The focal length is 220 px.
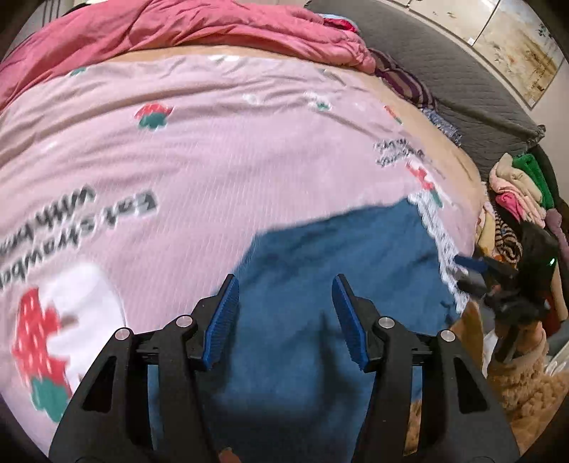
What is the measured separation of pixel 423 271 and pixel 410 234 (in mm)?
53

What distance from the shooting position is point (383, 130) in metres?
0.428

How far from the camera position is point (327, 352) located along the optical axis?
14.0cm

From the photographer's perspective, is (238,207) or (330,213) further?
(330,213)

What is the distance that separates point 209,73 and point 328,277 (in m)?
0.377

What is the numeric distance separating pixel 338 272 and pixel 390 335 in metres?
0.123

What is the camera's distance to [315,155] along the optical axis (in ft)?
0.946

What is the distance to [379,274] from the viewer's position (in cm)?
20.1

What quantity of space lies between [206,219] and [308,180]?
0.131m

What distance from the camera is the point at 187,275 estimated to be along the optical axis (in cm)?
15.3

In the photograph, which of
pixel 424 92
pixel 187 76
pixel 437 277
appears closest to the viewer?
pixel 437 277

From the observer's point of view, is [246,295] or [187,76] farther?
[187,76]

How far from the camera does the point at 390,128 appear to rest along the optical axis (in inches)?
17.62

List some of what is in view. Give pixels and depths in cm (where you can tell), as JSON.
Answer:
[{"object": "white patterned band", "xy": [437, 228]}, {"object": "dark pink quilt", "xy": [178, 32]}, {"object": "pink bedspread", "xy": [213, 160], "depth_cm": 21.8}, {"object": "grey padded headboard", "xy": [462, 89]}, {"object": "brown fluffy sleeve", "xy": [516, 373]}]

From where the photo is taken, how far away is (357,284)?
186mm

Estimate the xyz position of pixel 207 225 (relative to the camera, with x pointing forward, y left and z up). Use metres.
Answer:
(0.181, 0.066, 0.001)

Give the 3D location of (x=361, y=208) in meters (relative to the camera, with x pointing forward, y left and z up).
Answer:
(0.248, -0.092, 0.022)

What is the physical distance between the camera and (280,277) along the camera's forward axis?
0.540ft
